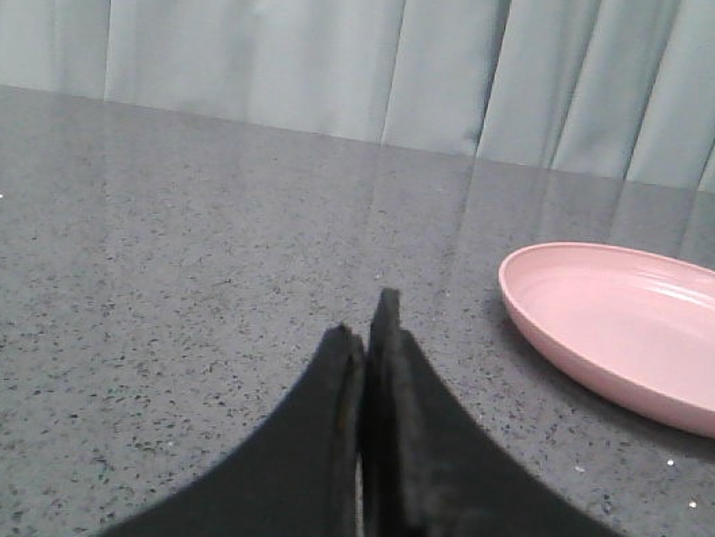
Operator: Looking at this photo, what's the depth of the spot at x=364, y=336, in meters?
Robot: 0.342
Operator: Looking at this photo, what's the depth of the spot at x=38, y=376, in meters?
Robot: 0.275
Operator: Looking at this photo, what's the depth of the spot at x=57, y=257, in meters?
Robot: 0.374
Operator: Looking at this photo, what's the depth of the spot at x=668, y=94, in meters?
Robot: 0.765
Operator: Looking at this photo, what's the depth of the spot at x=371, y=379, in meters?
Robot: 0.117
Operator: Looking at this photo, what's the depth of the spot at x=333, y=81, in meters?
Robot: 0.746
